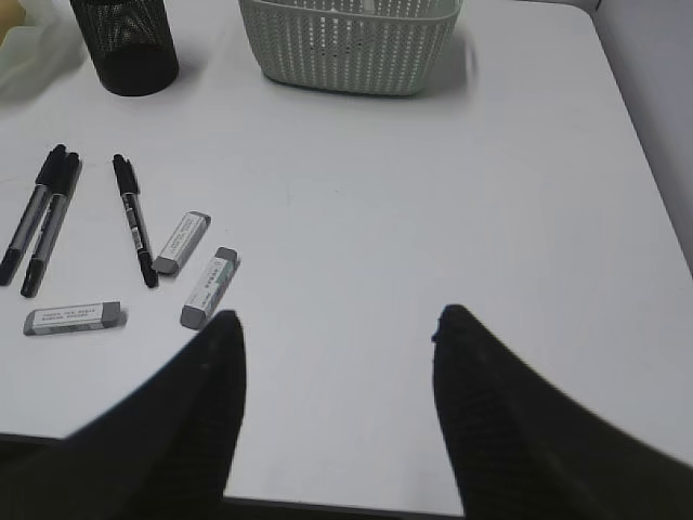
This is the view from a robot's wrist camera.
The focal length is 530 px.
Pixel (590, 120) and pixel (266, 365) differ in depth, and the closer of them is pixel (266, 365).
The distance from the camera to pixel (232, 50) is 0.544 meters.
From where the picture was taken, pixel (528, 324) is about 0.367 meters away.
